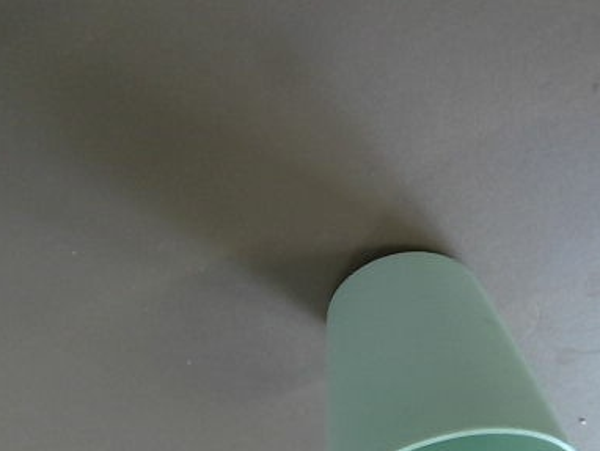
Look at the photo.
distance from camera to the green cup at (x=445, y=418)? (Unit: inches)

about 7.3 in

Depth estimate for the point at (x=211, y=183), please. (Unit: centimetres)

about 22.7 cm

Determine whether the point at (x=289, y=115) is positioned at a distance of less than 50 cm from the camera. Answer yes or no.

yes

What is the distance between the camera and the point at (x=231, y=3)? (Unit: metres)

about 0.192 m

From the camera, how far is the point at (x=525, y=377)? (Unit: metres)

about 0.207 m

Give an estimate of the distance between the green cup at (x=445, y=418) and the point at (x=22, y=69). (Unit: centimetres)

about 14.5 cm

